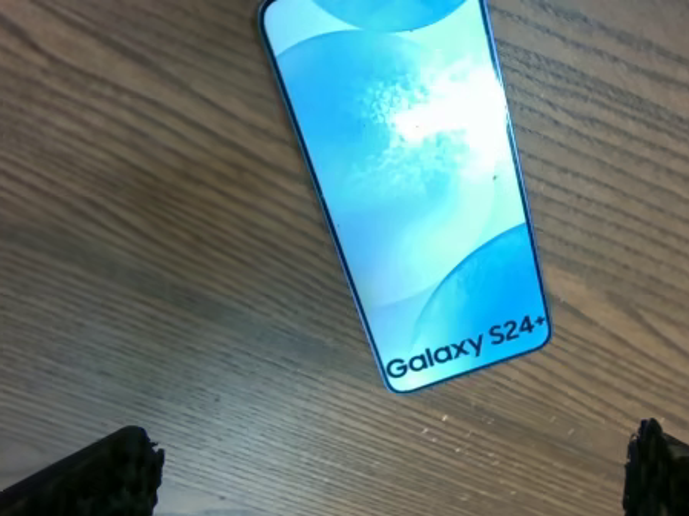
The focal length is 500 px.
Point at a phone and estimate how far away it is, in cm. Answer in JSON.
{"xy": [384, 62], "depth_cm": 17.1}
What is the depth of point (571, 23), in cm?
18.4
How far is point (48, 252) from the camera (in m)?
0.183
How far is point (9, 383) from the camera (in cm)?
19.6
